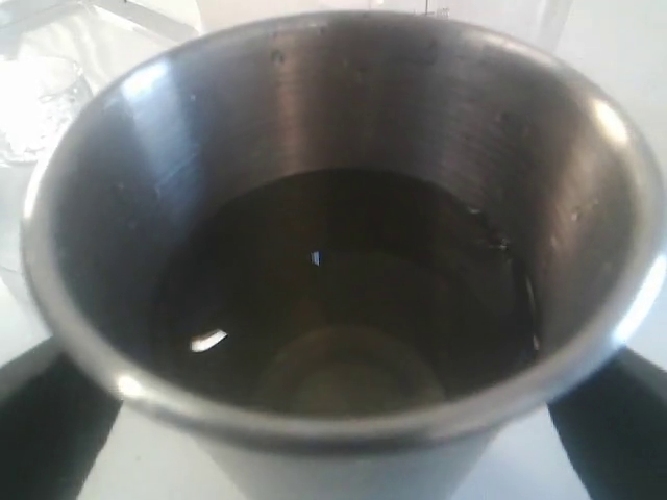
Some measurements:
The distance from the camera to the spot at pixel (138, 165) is 105 mm.
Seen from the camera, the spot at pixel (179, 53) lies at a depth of 107 mm.
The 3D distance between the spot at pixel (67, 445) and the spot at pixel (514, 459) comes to 129 mm.
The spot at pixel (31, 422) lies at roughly 74 mm from the camera.
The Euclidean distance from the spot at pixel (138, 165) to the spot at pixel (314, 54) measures 46 mm.
